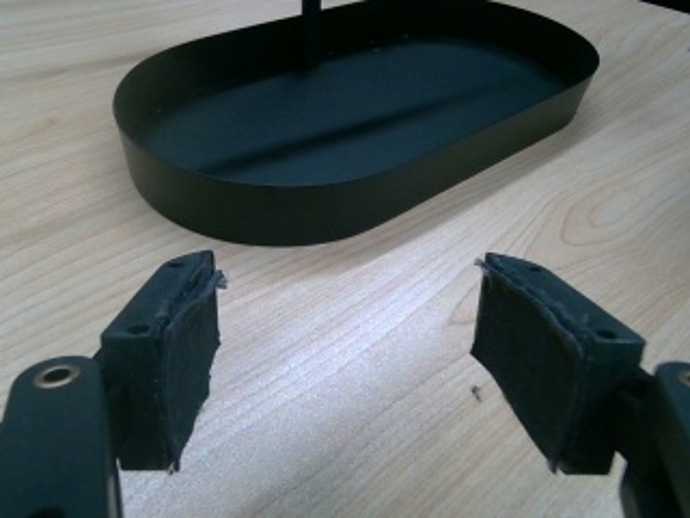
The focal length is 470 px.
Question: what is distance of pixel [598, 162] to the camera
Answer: Maybe 26.0 centimeters.

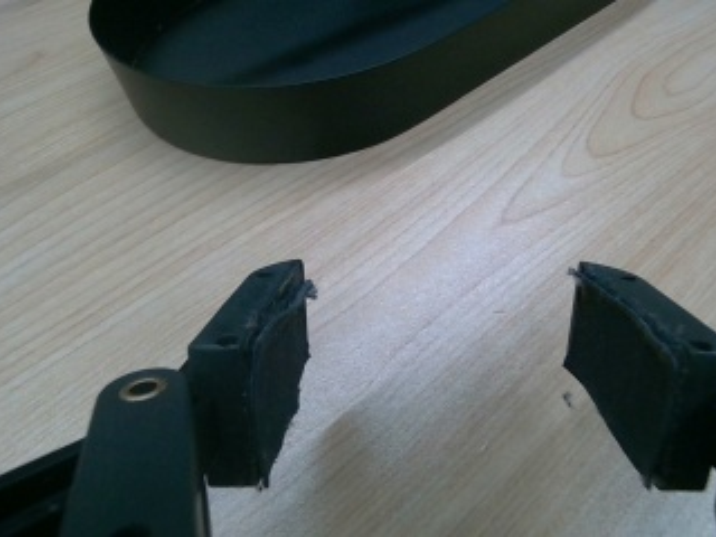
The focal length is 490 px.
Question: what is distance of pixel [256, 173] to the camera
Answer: Maybe 17.4 centimeters.

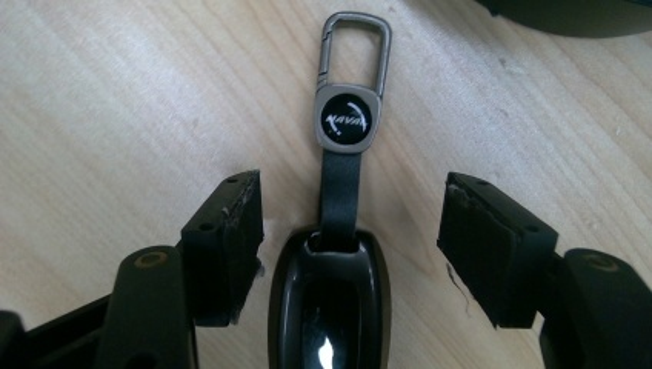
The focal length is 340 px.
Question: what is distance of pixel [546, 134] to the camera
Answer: Maybe 11.5 centimeters.

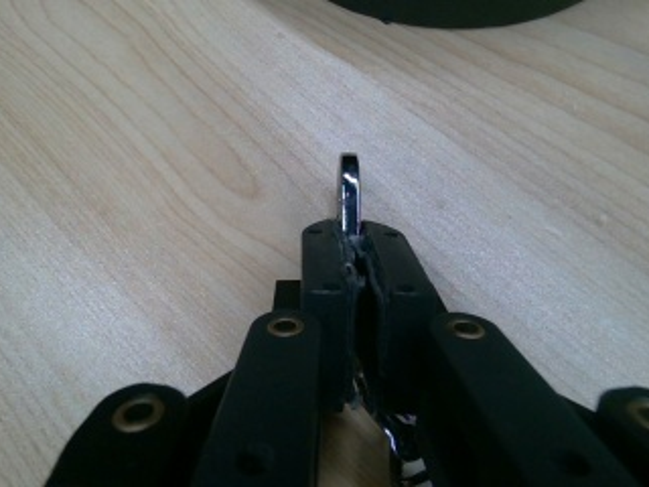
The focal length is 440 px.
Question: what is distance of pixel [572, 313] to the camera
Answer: Maybe 11.0 centimeters.

